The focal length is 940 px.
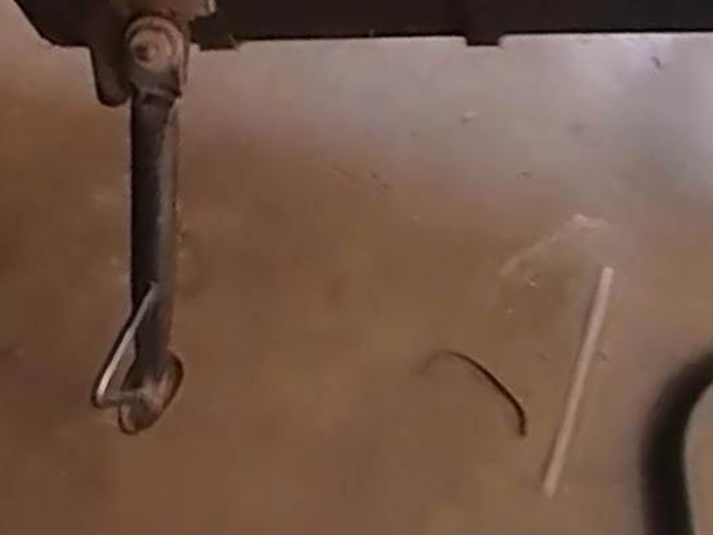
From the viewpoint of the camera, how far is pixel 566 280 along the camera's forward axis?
0.608 m

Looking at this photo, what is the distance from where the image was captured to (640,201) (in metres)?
0.631

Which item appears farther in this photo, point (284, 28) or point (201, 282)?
point (201, 282)

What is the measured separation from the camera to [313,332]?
594mm

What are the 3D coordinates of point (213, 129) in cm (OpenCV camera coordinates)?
(-9.7, -9.4, 63.5)

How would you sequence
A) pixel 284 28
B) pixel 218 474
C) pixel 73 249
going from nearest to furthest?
pixel 284 28, pixel 218 474, pixel 73 249

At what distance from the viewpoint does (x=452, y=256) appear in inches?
24.36

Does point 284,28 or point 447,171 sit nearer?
point 284,28

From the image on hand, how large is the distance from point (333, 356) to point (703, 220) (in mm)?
261

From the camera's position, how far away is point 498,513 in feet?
1.792

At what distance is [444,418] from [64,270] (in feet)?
0.867

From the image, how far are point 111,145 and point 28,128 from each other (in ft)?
0.188

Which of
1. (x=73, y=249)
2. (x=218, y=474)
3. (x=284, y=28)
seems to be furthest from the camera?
(x=73, y=249)

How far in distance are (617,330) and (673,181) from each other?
0.386 ft

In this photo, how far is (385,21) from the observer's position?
47.4cm

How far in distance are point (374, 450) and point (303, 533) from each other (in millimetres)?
64

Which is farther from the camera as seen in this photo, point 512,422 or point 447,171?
point 447,171

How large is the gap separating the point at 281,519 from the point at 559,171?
0.295 meters

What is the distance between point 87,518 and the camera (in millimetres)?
562

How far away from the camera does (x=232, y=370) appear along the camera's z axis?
0.576 meters

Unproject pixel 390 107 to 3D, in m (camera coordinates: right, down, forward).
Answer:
(0.024, -0.111, 0.652)

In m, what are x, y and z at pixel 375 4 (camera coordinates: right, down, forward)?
(0.009, -0.129, 0.460)

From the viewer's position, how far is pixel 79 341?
23.45 inches
